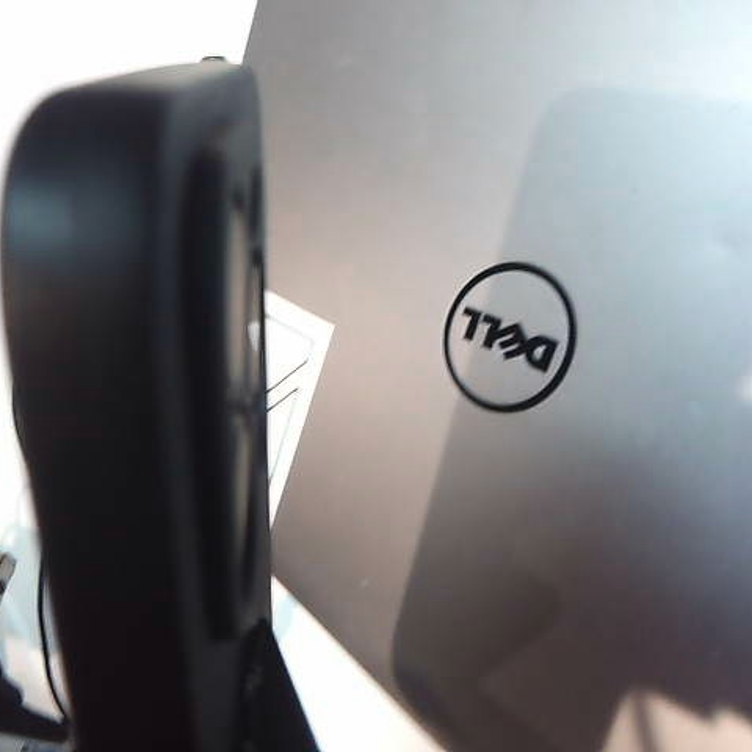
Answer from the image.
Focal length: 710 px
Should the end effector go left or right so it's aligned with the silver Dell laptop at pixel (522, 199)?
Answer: Right
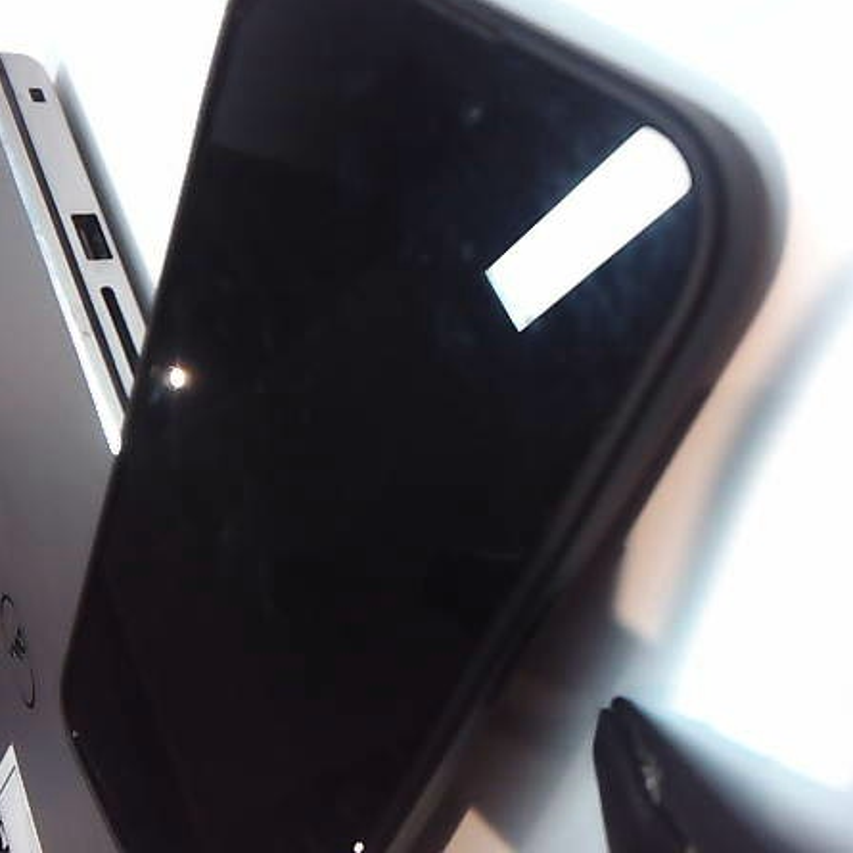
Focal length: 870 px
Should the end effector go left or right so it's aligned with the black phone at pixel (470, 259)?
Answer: Right
